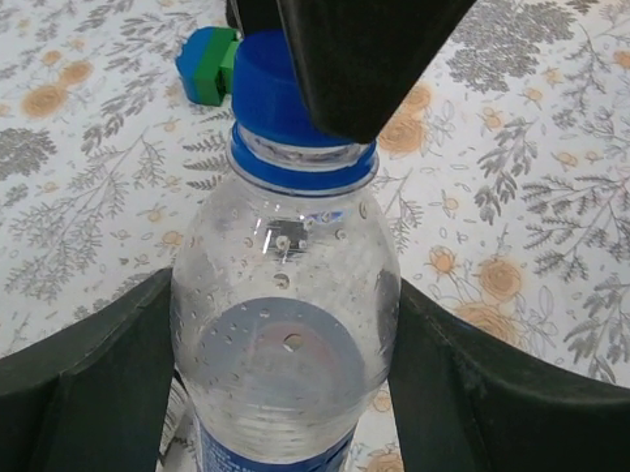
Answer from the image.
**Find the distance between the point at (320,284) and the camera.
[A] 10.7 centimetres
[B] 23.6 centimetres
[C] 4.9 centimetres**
[A] 10.7 centimetres

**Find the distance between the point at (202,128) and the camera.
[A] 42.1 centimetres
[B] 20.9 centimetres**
[A] 42.1 centimetres

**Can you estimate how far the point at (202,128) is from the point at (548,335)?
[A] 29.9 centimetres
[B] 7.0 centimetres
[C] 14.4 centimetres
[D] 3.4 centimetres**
[A] 29.9 centimetres

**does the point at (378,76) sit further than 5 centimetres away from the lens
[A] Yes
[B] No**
[A] Yes

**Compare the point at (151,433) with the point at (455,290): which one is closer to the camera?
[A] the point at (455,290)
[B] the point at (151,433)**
[B] the point at (151,433)

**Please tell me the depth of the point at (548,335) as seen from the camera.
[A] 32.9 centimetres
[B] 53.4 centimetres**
[A] 32.9 centimetres

